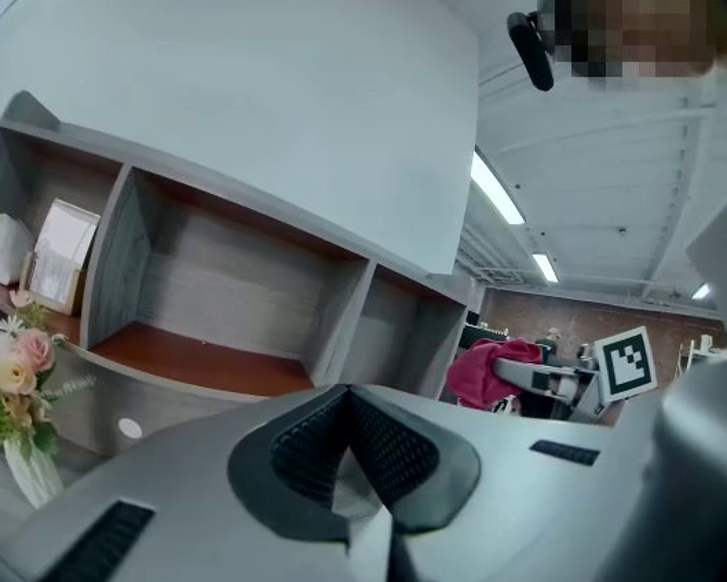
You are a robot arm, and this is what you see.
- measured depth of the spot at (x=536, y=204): 2.06 m
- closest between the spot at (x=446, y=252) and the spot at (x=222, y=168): the spot at (x=222, y=168)
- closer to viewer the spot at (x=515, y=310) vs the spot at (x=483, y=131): the spot at (x=483, y=131)
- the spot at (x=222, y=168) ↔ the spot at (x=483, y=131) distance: 2.17 m
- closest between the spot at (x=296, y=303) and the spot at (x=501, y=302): the spot at (x=296, y=303)
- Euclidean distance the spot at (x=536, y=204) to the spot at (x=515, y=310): 3.01 m
